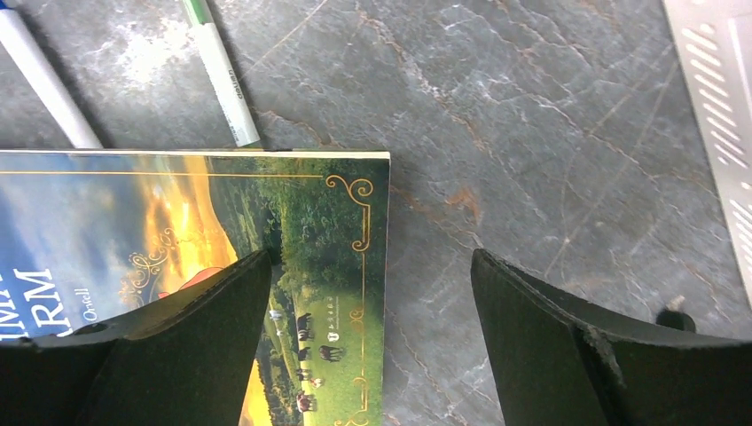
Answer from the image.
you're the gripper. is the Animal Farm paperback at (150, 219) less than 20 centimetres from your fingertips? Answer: yes
